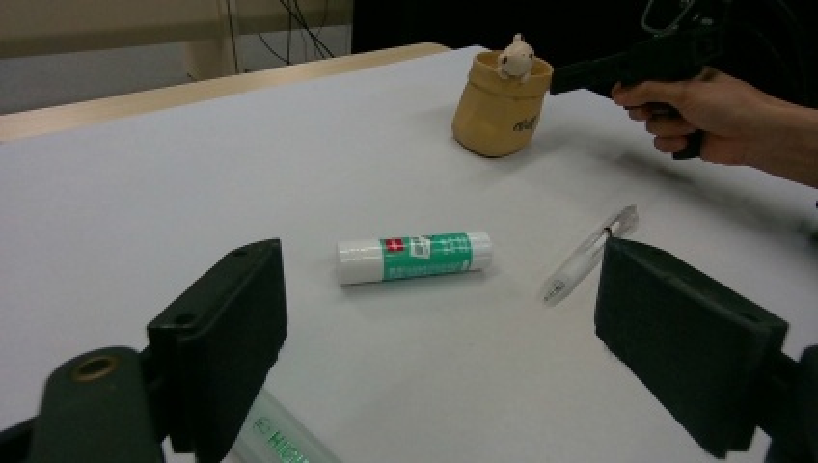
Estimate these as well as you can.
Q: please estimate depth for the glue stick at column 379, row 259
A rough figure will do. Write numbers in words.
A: Two hundred forty-six millimetres.
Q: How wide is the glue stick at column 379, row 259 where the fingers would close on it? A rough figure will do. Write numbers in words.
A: Twenty-five millimetres.
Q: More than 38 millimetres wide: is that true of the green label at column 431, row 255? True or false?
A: False.
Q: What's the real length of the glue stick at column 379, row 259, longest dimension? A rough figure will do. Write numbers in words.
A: Ninety-six millimetres.
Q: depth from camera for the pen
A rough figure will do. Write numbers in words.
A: Two hundred ninety-three millimetres.
